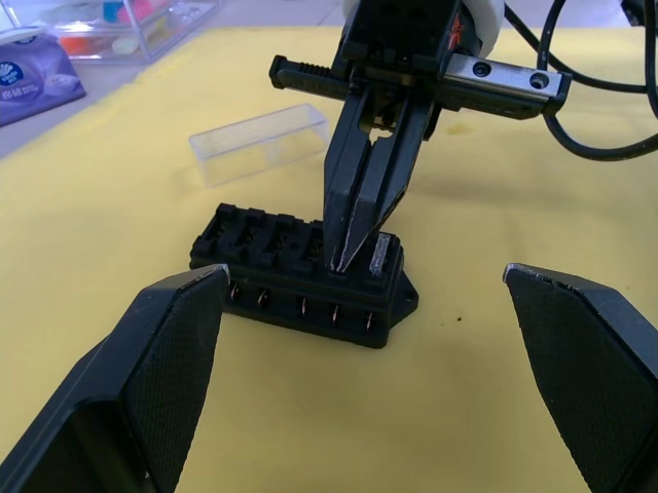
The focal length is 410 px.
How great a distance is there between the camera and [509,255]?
0.193 m

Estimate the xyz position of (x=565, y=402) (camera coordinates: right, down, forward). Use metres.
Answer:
(0.047, 0.031, 0.076)

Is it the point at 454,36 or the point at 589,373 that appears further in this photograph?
the point at 454,36

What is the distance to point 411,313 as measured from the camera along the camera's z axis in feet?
0.575

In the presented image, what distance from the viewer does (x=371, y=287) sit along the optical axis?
0.155 metres

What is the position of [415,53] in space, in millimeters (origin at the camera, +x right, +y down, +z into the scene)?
(33, -68, 142)

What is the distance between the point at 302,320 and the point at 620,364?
0.124m

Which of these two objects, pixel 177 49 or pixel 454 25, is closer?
pixel 454 25

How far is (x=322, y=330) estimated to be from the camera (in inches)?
6.67

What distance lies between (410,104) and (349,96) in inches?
1.00

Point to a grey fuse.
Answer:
[380, 252]

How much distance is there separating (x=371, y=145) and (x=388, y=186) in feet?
0.062

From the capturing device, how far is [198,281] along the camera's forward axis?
0.277 feet

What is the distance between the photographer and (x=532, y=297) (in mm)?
90

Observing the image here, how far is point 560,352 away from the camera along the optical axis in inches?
3.08

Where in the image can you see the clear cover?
(259, 142)

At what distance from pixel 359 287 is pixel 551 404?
8.4 cm

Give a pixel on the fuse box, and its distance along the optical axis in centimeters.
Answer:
(303, 271), 16.2 centimeters

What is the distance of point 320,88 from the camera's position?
0.181 m
